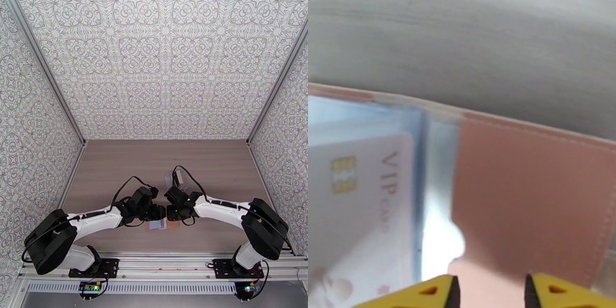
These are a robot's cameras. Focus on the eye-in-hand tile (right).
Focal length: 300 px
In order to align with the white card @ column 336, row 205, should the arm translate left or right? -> left
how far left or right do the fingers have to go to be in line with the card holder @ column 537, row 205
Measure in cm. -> 1.1 centimetres right
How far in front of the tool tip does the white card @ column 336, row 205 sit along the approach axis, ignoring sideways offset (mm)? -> approx. 5 millimetres
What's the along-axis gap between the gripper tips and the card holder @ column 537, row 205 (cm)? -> approx. 1.7 centimetres
